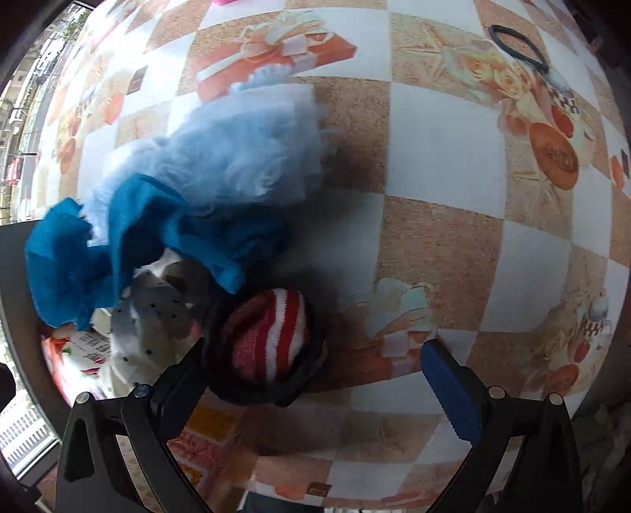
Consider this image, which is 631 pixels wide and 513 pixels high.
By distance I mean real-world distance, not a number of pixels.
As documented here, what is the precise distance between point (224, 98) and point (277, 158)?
0.116 ft

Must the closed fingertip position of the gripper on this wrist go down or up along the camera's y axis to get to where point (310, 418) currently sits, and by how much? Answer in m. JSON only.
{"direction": "down", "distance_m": 0.061}

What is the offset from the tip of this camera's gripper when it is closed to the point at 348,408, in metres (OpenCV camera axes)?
(0.018, 0.049, 0.004)

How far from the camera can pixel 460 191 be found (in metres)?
0.099

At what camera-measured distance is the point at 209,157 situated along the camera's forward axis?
75 millimetres

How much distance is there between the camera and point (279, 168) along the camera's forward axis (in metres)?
0.076

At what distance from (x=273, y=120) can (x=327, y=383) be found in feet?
0.434

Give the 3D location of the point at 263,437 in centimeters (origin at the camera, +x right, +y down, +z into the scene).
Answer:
(-4.2, 12.8, 15.1)

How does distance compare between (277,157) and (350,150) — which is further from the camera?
(350,150)

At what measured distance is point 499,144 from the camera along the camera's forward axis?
89 mm

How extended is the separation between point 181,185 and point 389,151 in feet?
0.296

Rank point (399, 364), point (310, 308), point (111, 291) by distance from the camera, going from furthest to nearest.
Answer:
point (399, 364)
point (310, 308)
point (111, 291)

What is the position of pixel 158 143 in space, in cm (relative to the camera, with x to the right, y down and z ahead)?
(-7.2, -5.7, 8.1)

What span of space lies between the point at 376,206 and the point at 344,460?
181mm

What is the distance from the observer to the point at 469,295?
0.108 meters

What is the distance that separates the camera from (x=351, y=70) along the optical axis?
93mm

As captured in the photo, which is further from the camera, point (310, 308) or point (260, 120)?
point (310, 308)

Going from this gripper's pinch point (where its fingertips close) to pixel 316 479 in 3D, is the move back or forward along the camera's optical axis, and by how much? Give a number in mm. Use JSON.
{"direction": "forward", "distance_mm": 26}

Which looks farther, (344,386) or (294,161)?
(344,386)

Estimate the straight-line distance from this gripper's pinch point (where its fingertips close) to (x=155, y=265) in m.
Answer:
0.113

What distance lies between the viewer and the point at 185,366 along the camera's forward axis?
0.269 ft

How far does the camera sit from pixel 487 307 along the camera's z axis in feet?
0.354

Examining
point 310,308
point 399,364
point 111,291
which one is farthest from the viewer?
point 399,364

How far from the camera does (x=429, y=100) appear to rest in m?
0.091

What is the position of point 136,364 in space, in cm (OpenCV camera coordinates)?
(-8.1, 4.2, 8.0)

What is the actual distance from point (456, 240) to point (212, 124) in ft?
0.385

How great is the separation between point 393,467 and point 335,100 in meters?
0.252
